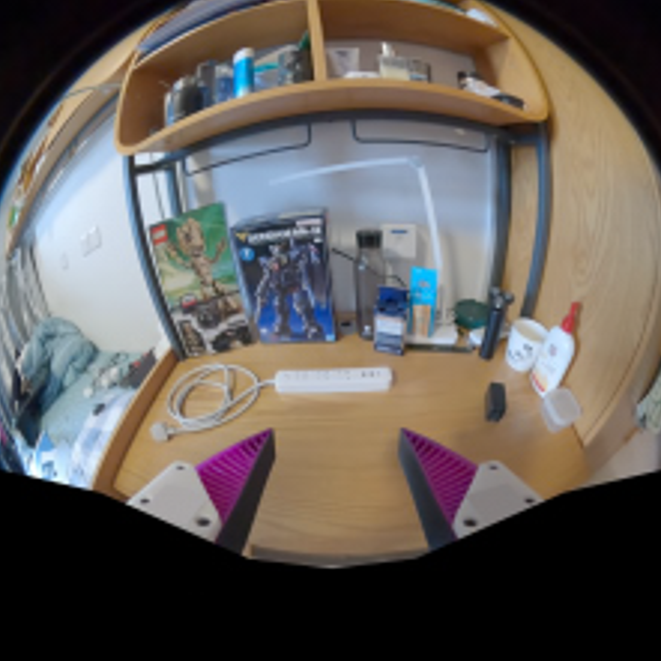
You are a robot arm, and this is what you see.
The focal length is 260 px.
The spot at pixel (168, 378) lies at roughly 56.0 cm from the camera.
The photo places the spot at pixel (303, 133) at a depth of 50.3 cm.
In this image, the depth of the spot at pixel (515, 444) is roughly 32.6 cm.
